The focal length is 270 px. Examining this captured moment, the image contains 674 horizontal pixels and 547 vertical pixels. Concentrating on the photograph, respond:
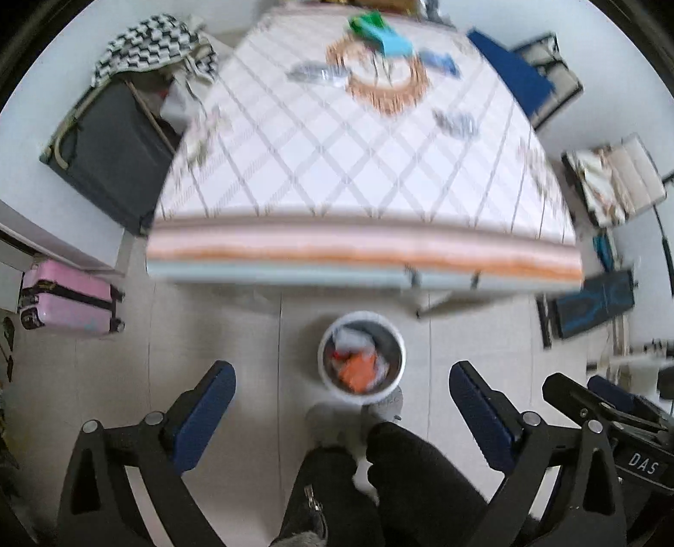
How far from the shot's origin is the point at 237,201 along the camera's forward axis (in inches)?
11.14

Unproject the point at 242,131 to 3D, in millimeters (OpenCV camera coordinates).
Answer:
(-135, -204, 321)

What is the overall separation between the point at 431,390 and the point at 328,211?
2.910ft

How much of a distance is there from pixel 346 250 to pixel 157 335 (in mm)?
1006

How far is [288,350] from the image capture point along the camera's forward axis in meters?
0.916

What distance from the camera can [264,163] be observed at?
0.993ft

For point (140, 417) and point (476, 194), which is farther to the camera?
point (140, 417)

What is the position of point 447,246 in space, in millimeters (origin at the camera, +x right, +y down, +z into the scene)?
(126, -32, 282)

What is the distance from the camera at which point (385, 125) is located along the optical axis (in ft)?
1.112

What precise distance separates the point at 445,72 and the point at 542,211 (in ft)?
1.227

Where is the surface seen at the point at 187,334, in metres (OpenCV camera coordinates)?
(-0.589, 0.231, 0.900)

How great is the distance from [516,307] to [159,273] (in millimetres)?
1321

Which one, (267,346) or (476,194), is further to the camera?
(267,346)

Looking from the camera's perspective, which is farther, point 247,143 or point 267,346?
point 267,346

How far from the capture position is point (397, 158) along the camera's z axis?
0.318 m

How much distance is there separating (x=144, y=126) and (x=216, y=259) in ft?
3.292

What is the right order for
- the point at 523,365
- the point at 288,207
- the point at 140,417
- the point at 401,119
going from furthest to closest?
1. the point at 523,365
2. the point at 140,417
3. the point at 401,119
4. the point at 288,207

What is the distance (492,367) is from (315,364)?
29.54 inches

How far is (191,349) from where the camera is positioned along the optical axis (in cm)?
88.4

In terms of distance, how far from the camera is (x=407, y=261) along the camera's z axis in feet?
0.903

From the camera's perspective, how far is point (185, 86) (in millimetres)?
696

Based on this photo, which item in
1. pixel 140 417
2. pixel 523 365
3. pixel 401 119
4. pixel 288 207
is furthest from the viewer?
pixel 523 365

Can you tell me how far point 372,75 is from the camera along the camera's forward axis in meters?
0.387
